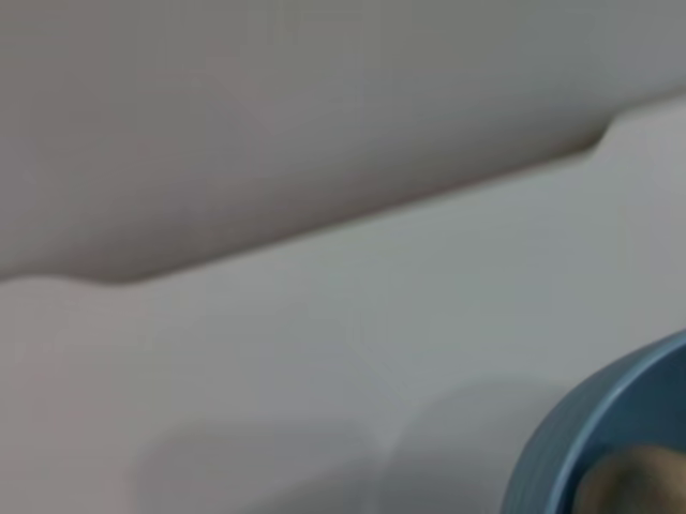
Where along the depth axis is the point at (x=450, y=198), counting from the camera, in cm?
42.6 cm
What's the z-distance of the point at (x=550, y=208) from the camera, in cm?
42.6 cm
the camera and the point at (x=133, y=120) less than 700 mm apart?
Yes
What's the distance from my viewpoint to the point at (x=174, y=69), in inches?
12.0 in
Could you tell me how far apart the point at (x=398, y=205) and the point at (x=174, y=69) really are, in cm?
20.3 cm
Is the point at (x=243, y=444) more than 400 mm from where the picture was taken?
No
